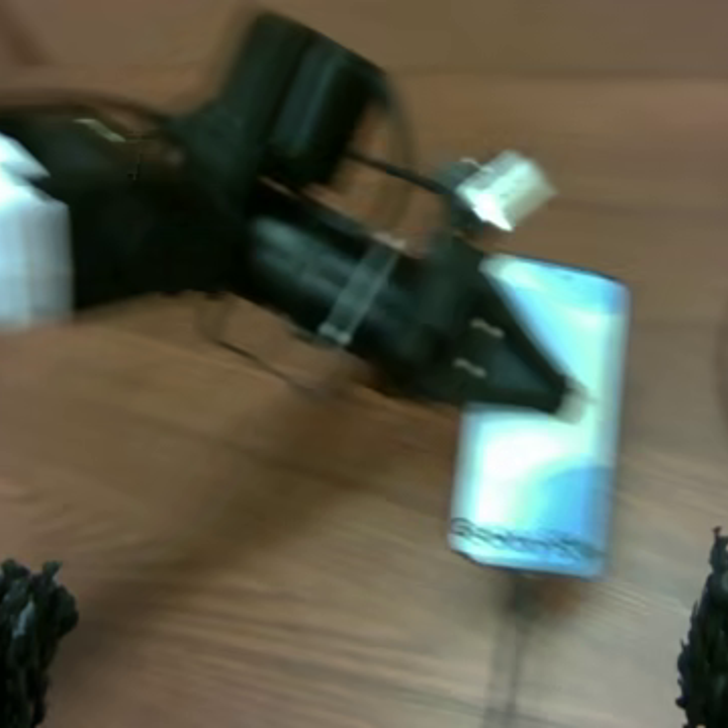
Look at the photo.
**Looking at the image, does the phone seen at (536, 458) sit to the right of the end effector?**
Yes.

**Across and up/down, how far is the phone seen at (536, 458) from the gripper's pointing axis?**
Move 7.7 cm to the right and 11.0 cm down.

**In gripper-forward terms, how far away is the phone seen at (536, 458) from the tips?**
Close to 20.9 cm.

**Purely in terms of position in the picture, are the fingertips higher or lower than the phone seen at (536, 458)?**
The fingertips are lower in the picture.

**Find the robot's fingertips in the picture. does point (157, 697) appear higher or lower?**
Point (157, 697) is lower in the picture.

